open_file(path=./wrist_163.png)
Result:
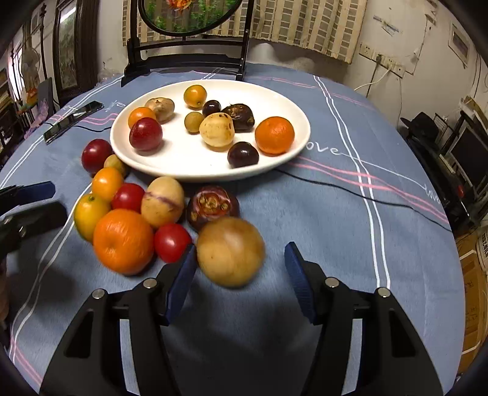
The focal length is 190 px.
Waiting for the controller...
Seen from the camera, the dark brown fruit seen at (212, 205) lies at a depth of 5.4 inches.
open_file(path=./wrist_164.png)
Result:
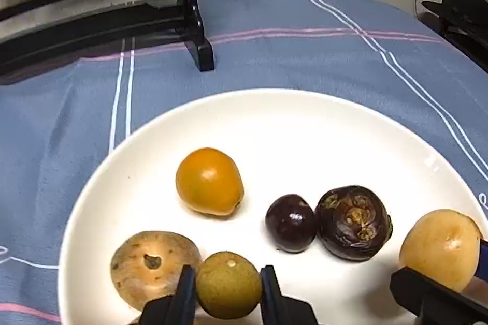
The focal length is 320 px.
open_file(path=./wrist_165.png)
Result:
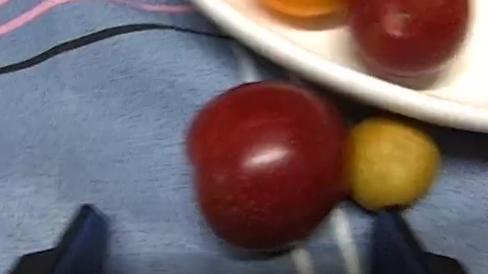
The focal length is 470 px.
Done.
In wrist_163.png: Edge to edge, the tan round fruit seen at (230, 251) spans 1.6 inches.
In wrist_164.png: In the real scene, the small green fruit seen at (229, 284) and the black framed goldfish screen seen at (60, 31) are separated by 13.9 inches, point to point.
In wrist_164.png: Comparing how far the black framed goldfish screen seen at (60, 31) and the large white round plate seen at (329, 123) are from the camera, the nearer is the large white round plate.
